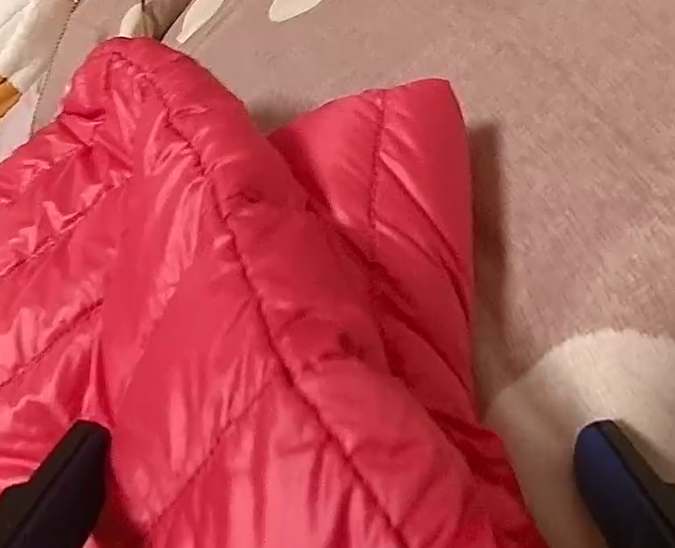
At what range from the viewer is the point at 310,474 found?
0.250ft

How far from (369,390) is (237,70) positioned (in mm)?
273

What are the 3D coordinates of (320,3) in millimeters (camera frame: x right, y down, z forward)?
(-10, -147, 272)

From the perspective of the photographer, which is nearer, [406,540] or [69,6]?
[406,540]

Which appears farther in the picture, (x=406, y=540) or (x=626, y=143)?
(x=626, y=143)

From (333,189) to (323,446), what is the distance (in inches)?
2.75

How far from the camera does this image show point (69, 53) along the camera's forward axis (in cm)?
45.9

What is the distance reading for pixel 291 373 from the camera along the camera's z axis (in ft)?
0.277

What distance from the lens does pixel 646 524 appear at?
72mm

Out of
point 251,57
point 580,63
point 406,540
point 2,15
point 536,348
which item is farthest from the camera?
point 2,15

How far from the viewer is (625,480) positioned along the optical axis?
0.081m

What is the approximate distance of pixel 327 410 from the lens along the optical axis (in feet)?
0.263

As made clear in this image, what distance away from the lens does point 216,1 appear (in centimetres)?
42.0

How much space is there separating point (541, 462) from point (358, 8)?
21.6 cm

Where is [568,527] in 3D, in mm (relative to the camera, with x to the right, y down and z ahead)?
(47, 52, 96)

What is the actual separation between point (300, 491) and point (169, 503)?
31 millimetres

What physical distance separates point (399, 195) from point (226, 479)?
0.075 m

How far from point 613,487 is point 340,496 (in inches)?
1.99

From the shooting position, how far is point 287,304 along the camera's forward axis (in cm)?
9.4

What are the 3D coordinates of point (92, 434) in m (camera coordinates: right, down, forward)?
(-0.051, 0.034, 0.103)

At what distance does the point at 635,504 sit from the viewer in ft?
0.250

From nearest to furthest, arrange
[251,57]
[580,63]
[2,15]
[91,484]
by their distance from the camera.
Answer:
[91,484] < [580,63] < [251,57] < [2,15]

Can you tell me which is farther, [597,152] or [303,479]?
[597,152]
